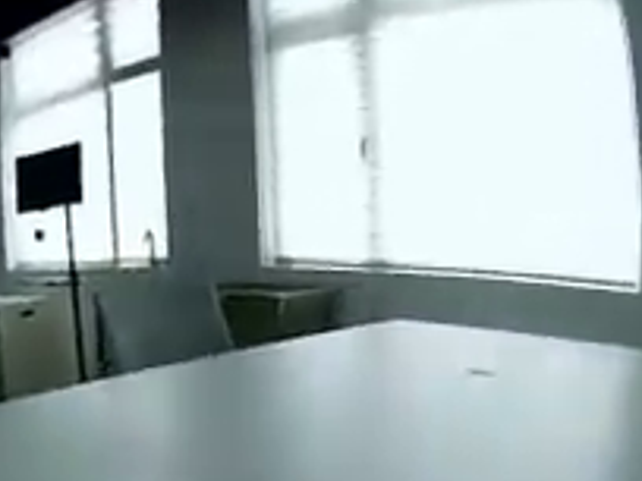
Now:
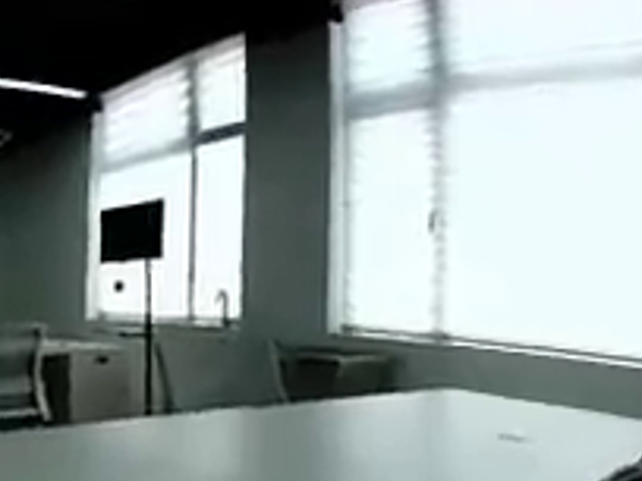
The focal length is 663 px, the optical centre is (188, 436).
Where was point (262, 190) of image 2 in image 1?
[183, 125]
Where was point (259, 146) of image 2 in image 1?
[177, 81]
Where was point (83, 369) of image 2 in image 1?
[10, 324]
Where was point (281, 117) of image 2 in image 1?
[199, 50]
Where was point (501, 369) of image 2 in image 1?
[445, 295]
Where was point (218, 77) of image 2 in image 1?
[129, 12]
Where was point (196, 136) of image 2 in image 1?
[109, 75]
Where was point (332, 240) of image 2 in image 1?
[259, 172]
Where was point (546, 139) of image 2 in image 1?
[481, 61]
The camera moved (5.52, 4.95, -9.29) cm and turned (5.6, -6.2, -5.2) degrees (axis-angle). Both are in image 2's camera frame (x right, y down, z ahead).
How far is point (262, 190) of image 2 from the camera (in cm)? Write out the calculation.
Match in image 1: (183, 125)
Lens distortion: too large to triangulate
Depth by eye ≈ 335.7 cm
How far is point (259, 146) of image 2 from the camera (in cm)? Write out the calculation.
Match in image 1: (177, 81)
Lens distortion: too large to triangulate
Depth by eye ≈ 332.5 cm
